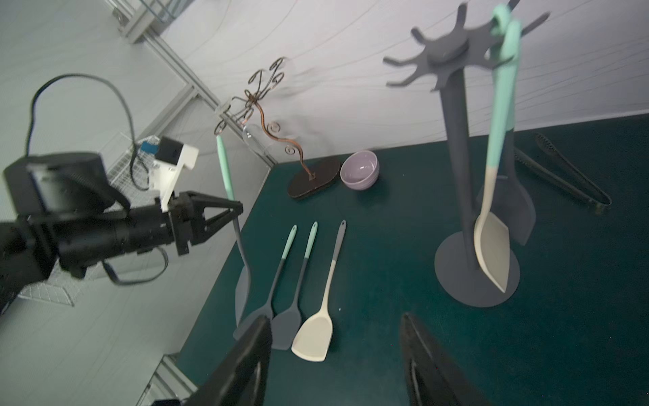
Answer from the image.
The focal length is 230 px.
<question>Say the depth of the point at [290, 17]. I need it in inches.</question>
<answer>20.0</answer>
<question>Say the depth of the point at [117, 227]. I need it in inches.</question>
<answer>11.4</answer>
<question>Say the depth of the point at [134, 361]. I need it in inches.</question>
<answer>24.9</answer>
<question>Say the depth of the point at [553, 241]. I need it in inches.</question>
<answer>16.0</answer>
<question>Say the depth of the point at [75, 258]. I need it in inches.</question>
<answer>10.5</answer>
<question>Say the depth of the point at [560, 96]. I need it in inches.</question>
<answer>18.3</answer>
